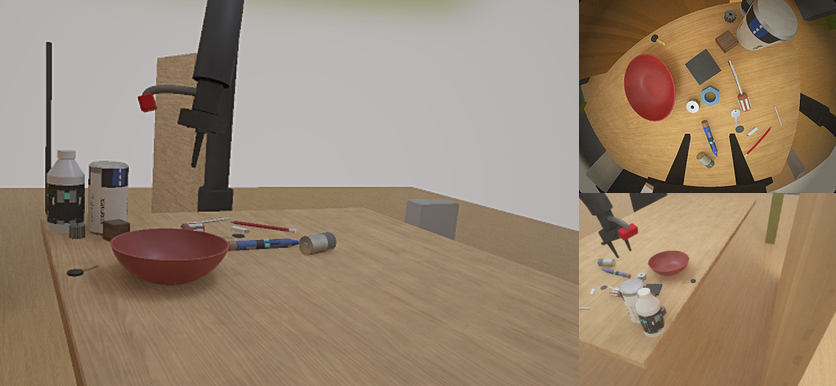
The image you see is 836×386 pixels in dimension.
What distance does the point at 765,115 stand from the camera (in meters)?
0.230

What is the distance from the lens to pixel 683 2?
38.4cm

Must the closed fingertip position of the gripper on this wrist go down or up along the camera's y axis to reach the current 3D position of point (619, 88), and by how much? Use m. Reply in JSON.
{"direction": "up", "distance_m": 0.070}

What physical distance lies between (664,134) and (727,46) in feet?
1.000

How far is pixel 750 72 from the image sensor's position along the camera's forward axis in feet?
0.664

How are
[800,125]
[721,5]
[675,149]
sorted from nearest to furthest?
[721,5], [675,149], [800,125]

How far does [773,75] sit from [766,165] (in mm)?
382

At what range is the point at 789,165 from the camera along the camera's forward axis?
77.5 cm

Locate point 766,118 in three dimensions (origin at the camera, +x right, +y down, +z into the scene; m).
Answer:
(0.163, 0.060, 0.232)

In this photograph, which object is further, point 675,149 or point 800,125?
point 800,125

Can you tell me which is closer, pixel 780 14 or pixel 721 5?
pixel 780 14

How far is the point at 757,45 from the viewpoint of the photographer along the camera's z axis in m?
0.133

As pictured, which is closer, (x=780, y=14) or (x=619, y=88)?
(x=780, y=14)

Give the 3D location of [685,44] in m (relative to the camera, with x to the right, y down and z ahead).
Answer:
(-0.049, -0.116, 0.198)

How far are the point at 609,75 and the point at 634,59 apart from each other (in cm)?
23.3

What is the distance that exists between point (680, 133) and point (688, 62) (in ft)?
0.656

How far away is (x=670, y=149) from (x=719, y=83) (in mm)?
288

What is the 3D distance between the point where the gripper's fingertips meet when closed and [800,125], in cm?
171.9

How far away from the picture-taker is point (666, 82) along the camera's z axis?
22.6cm

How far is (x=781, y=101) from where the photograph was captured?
8.40 inches

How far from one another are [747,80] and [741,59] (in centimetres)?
5.0

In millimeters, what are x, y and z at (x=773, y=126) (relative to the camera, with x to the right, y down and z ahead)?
(195, 88, 238)

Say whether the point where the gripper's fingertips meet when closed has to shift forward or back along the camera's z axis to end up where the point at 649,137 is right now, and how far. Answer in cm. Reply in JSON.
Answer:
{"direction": "forward", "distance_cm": 20.2}

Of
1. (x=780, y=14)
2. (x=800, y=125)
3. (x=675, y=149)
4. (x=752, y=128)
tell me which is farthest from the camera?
(x=800, y=125)

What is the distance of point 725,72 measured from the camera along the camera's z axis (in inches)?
8.25

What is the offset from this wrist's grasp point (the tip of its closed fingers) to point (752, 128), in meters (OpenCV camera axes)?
(0.122, 0.046, 0.144)

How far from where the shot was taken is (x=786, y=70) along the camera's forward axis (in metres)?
0.187
